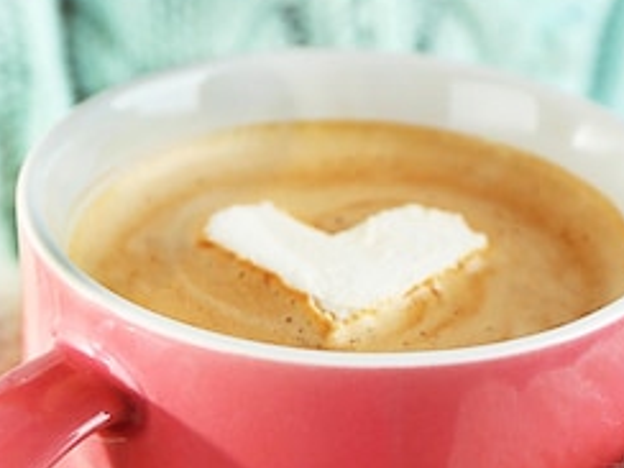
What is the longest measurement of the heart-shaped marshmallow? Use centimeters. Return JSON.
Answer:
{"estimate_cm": 3.7}
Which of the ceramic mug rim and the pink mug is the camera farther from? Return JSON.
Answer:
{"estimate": "ceramic mug rim"}
